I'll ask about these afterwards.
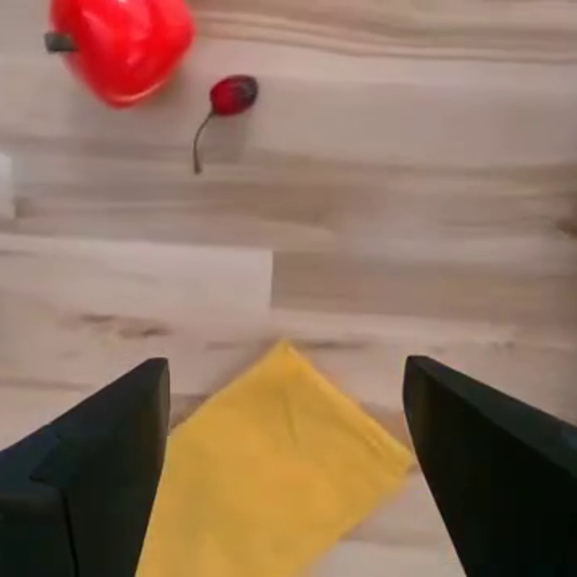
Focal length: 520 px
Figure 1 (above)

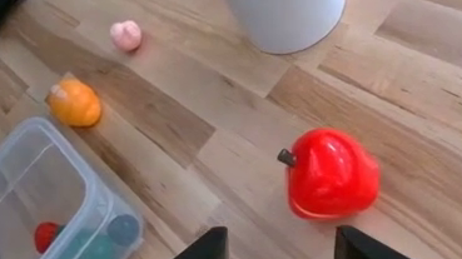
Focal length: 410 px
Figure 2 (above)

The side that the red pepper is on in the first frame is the left.
